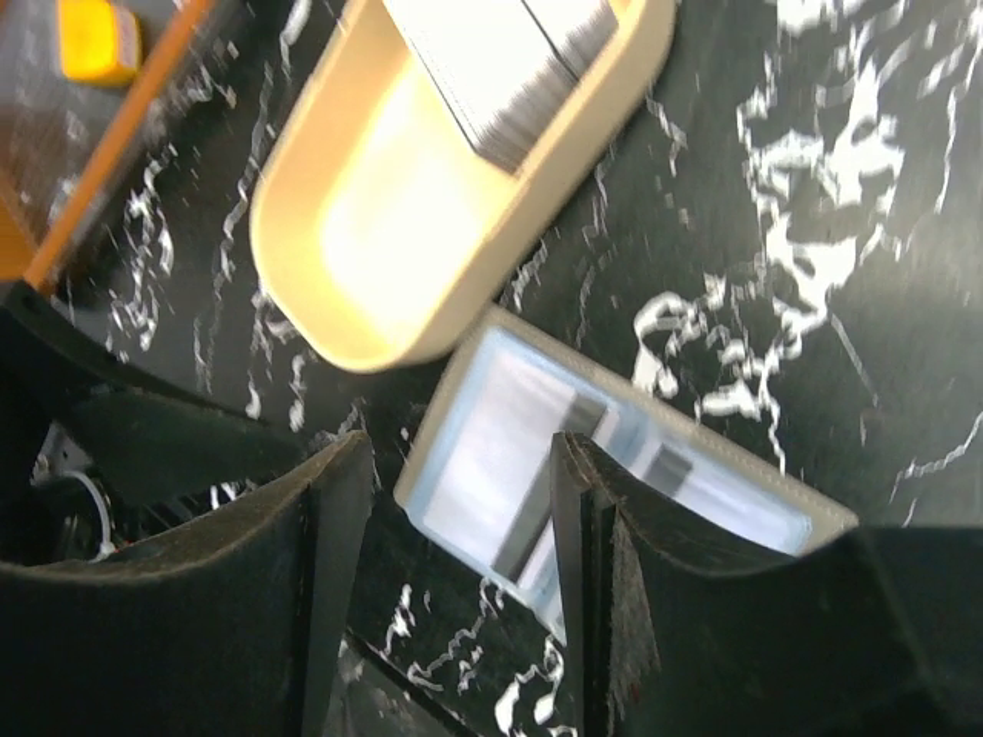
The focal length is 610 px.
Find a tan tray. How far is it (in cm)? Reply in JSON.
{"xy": [390, 231], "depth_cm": 26.9}
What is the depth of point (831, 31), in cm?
18.5
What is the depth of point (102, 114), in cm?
37.6
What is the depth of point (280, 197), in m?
0.26
